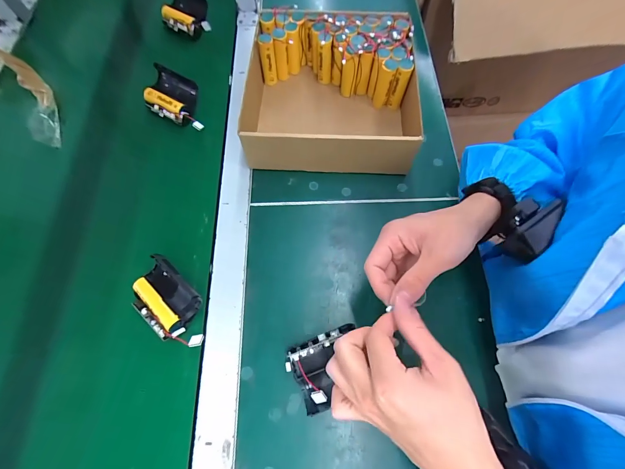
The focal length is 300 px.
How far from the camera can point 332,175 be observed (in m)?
0.428

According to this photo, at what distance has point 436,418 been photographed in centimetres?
18.8

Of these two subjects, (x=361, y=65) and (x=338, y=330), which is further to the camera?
(x=361, y=65)

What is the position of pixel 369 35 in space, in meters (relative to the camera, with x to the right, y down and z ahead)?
(0.082, -0.283, 0.425)

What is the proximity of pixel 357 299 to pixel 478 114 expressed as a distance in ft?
2.527

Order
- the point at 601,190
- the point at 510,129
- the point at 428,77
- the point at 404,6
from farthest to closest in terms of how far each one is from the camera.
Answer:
the point at 510,129
the point at 404,6
the point at 428,77
the point at 601,190

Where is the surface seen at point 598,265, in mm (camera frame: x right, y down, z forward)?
(171, 18, 178)

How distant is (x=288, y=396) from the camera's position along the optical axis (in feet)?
1.058

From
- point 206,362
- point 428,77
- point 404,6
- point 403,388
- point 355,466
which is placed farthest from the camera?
point 404,6

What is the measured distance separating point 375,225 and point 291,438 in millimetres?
266

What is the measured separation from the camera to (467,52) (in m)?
0.504

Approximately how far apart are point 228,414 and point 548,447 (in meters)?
0.286

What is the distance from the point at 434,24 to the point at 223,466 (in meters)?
0.798

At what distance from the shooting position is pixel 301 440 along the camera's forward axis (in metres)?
0.308

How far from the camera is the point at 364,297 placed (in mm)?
365

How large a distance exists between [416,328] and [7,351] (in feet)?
1.781

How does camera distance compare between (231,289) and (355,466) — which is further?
(231,289)

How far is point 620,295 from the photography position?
0.596 feet

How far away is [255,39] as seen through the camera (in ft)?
1.429

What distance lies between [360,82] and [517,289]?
0.357 m

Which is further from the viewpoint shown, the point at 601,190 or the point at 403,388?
the point at 601,190

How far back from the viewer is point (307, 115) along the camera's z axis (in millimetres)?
486

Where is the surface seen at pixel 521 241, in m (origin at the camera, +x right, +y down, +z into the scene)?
(0.185, 0.006, 0.265)
